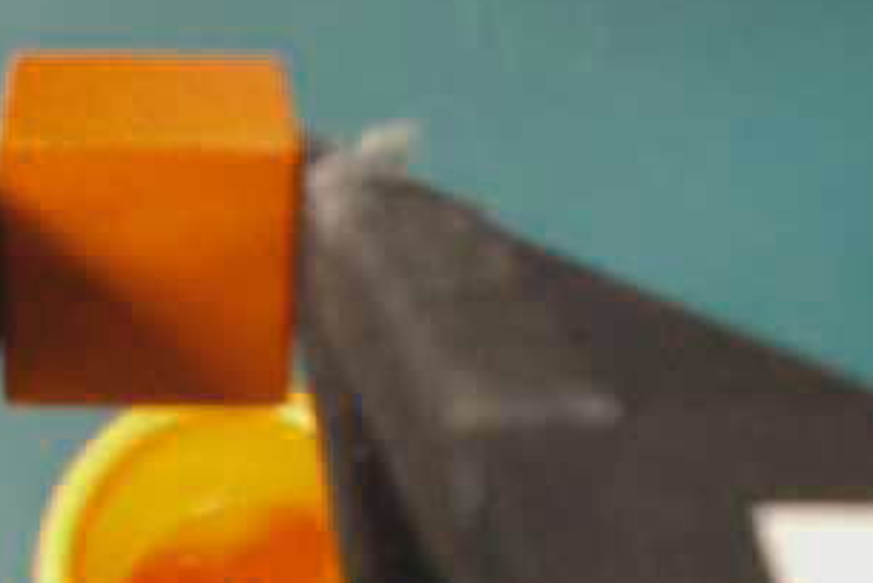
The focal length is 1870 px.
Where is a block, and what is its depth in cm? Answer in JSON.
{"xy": [142, 165], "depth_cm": 14.6}
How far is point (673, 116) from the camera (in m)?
0.359
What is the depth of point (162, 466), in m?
0.305
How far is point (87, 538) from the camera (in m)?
0.291
